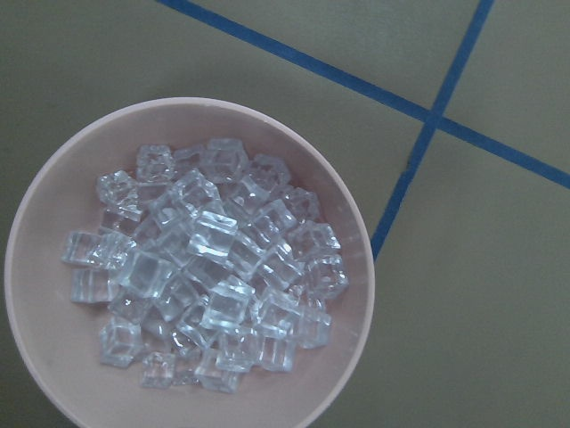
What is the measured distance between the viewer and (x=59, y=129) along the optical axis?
12.46 inches

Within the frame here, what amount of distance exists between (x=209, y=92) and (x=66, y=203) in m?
0.131

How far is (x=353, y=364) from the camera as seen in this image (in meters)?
0.226

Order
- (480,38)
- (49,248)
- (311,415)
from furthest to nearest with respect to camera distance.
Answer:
(480,38), (49,248), (311,415)

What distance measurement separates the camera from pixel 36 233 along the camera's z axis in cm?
23.7

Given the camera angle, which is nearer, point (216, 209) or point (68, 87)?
point (216, 209)

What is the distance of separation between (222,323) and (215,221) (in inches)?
2.62

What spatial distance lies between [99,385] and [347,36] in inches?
11.68

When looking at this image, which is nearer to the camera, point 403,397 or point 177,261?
point 177,261

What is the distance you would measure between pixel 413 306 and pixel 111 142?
0.245 m

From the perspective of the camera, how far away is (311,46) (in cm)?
31.2

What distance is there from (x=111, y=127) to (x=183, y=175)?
5.8 centimetres

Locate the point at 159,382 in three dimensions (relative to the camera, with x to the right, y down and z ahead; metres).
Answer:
(-0.084, 0.113, 0.274)

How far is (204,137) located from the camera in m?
0.268

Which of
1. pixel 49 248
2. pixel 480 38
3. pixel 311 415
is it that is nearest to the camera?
pixel 311 415

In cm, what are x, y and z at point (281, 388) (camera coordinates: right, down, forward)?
(-0.3, 11.4, 26.7)

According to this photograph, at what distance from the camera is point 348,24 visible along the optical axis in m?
0.311

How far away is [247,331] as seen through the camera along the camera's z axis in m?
0.267

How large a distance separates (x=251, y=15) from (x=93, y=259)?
209 mm

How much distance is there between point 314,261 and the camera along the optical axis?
0.875 feet

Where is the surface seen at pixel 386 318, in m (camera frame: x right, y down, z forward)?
(0.078, 0.083, 0.322)

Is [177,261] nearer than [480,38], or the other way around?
[177,261]

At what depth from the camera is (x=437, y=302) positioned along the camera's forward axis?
32.2 centimetres
